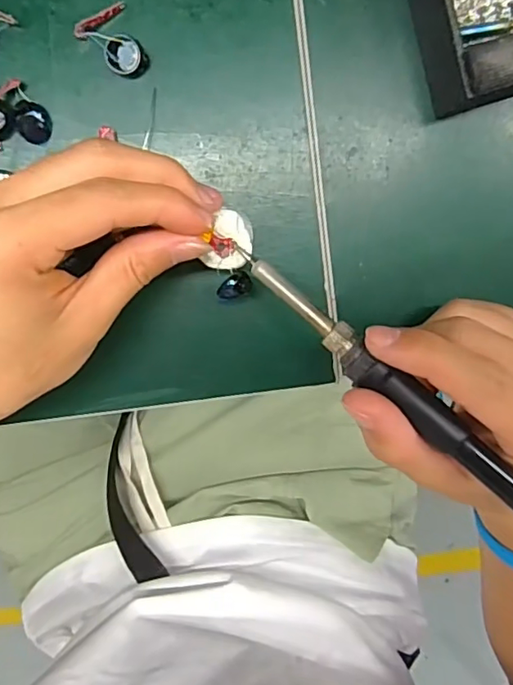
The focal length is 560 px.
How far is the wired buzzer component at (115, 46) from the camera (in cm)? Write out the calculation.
Endpoints: (103, 8), (134, 78)
True size ≈ 3.5 cm
Size in pixels = √((134 - 103)² + (78 - 8)²) = 77 px
Depth = focal length × true size / size in pixels = 560 × 3.5 / 77 = 25.5 cm
